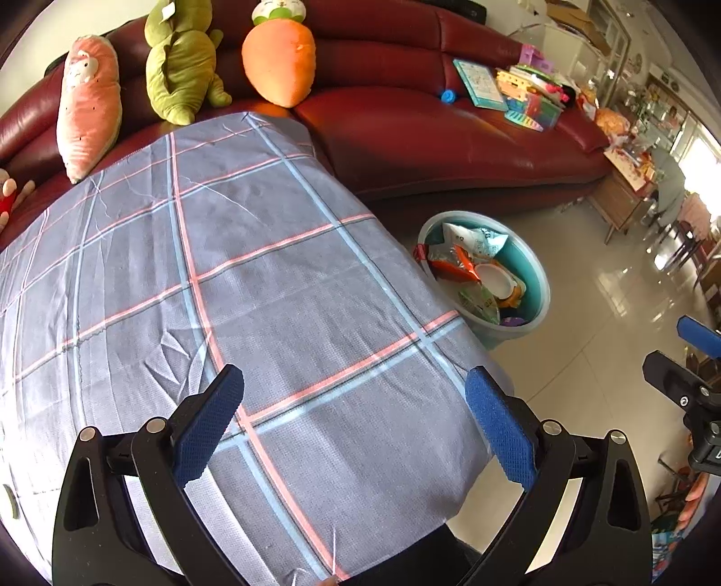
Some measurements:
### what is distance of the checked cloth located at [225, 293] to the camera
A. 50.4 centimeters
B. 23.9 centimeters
B

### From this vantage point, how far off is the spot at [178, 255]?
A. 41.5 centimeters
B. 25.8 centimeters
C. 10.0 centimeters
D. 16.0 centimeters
B

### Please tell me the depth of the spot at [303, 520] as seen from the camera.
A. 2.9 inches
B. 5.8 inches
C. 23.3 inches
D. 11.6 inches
B

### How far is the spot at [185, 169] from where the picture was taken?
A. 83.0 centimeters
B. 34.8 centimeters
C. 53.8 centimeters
B

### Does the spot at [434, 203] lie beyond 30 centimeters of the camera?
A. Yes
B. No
A

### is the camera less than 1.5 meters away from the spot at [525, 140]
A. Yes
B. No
A

